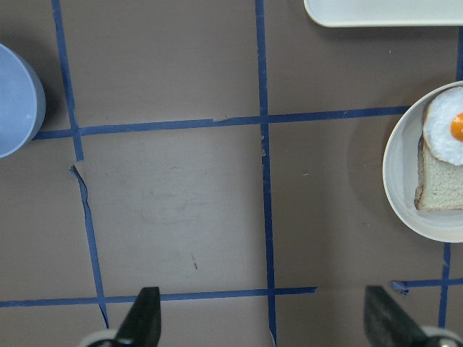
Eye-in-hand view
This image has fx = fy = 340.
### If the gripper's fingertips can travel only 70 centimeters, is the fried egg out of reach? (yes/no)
No.

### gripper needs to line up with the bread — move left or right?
Right.

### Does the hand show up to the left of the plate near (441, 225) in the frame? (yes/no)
Yes.

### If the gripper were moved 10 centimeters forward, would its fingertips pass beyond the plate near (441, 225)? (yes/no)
No.

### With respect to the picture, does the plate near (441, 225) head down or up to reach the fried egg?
Up.

